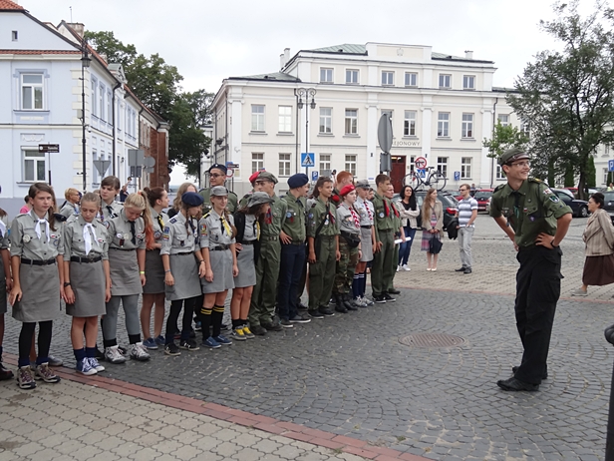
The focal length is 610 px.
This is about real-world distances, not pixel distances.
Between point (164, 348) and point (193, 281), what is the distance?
2.84 feet

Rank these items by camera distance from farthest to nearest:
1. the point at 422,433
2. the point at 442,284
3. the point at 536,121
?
the point at 536,121 > the point at 442,284 > the point at 422,433

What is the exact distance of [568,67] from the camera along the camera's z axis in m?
40.7

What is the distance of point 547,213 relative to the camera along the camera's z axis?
5.70m

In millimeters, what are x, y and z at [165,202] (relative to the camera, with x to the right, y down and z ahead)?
(-1733, -349, 7531)

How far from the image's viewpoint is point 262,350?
23.5ft

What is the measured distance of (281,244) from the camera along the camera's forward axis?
836 centimetres

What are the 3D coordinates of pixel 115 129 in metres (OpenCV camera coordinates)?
(-13.26, -6.99, 42.34)

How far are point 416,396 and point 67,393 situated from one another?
3.22 m

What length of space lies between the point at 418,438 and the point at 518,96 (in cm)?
4343

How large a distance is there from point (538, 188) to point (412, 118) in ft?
187

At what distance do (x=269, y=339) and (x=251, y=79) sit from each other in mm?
51888

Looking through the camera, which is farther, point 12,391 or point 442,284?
point 442,284

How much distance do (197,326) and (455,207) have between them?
14.9 meters

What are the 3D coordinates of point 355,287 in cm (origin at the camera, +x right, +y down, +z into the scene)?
(79, 94, 1000)

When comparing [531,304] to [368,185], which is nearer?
[531,304]

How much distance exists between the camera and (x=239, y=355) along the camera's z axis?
6969 millimetres

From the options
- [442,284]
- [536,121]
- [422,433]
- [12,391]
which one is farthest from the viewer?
[536,121]

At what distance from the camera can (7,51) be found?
32688 millimetres

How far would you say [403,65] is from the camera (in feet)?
197

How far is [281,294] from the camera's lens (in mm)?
8500

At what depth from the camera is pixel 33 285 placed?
592 centimetres

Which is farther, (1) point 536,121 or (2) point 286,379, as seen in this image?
(1) point 536,121
